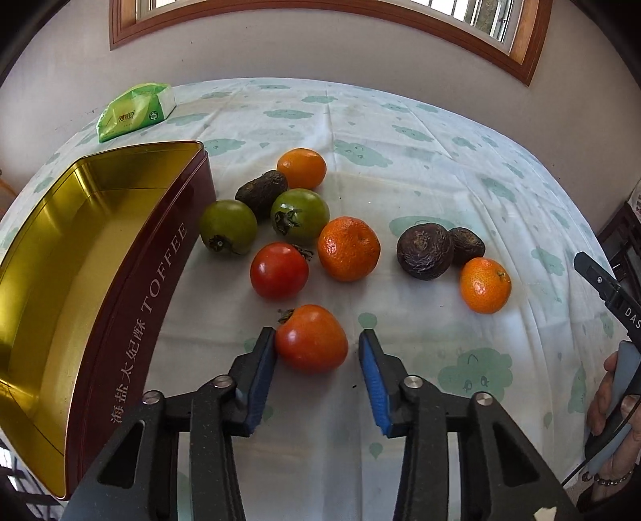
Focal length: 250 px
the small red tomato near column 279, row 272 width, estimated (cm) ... 3.0
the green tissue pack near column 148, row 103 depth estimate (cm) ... 24.5
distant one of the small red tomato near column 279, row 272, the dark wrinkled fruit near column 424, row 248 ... dark wrinkled fruit
